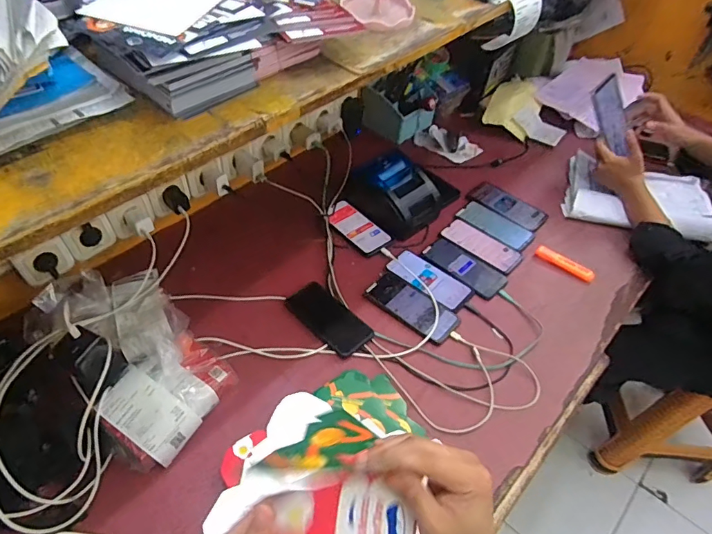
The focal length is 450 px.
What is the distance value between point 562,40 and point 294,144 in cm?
94.9

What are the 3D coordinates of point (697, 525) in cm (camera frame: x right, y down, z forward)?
(109.2, 83.8, 147.6)

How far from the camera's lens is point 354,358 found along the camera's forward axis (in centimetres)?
75.5

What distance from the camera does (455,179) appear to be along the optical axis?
117.3cm

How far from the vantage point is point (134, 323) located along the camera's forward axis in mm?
680

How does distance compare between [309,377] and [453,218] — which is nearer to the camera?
[309,377]

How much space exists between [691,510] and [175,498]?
5.535ft

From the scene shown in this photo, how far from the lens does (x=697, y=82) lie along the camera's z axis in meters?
1.411

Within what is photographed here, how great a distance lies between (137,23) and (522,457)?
725 mm

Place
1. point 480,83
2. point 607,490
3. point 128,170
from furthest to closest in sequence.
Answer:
point 607,490 > point 480,83 > point 128,170

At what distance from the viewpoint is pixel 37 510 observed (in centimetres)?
49.8

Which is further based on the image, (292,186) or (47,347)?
(292,186)

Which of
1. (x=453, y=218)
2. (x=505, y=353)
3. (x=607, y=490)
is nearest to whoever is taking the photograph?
(x=505, y=353)

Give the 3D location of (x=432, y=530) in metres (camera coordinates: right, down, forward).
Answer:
(0.051, 0.179, 0.294)

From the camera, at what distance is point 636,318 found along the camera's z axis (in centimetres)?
113.3

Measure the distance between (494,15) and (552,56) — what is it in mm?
867

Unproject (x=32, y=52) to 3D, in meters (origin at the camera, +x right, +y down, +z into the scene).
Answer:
(-0.250, -0.164, 0.343)

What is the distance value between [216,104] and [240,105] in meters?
0.024

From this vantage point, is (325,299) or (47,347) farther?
(325,299)

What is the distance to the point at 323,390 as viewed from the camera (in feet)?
2.221

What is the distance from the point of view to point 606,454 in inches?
58.01

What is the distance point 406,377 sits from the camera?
74.3 cm

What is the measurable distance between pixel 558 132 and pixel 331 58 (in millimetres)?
964
